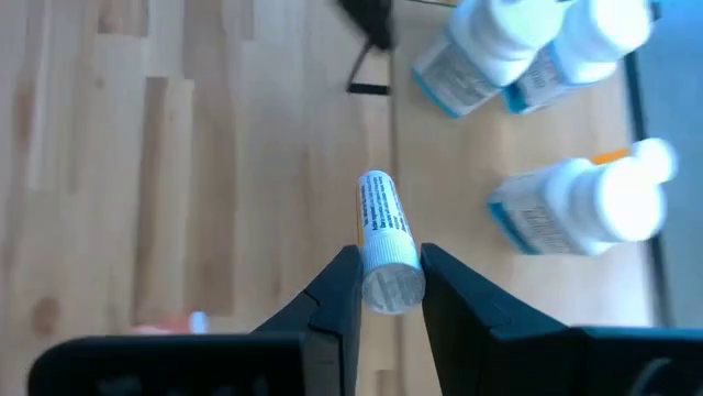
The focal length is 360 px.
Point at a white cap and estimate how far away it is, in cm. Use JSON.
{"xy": [618, 210], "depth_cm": 16.7}
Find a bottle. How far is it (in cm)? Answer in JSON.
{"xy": [479, 55], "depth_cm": 18.2}
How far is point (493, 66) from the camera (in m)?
0.184
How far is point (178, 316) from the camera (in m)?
0.323
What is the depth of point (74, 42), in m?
0.331
